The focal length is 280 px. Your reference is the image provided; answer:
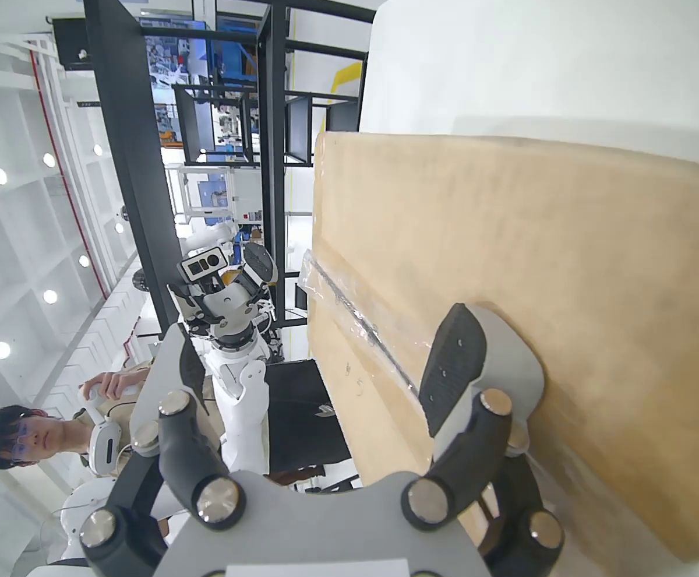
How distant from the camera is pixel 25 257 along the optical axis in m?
3.832

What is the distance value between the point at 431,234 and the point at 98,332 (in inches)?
230.12

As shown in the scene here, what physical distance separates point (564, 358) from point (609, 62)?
0.719ft

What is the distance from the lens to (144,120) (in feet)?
2.283

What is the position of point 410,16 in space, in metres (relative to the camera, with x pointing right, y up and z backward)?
(0.080, 0.357, -0.361)

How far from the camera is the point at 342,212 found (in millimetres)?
208

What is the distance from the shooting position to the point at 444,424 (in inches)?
2.97

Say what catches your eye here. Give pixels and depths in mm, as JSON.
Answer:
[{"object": "box", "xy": [525, 251], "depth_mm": 85}]

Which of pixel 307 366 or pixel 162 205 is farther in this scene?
pixel 307 366

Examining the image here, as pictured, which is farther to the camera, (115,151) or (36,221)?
(36,221)

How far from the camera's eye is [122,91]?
0.576 metres

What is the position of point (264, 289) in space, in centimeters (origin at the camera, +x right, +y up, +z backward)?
(-11.6, -0.7, -37.0)

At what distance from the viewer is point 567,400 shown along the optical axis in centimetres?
7.8

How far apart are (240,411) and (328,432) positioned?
61.0cm

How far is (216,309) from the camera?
0.355 meters

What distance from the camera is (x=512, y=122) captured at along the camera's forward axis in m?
0.246

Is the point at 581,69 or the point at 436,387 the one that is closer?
the point at 436,387

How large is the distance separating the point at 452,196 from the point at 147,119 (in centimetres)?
94.8
